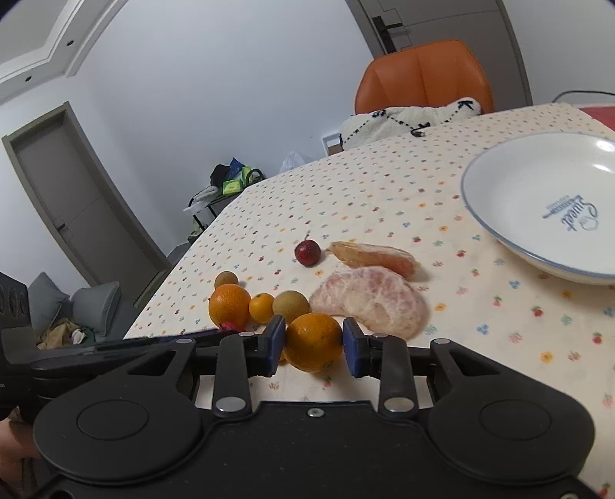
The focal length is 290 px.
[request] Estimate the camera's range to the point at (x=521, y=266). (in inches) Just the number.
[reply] 6.4
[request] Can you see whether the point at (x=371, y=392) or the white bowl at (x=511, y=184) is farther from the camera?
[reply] white bowl at (x=511, y=184)
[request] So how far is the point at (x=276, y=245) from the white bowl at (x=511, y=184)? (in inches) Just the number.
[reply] 10.5
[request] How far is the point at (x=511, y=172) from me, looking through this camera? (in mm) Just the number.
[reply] 217
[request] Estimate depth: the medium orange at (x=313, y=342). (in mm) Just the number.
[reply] 129
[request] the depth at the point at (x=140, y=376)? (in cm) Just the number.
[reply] 6.0
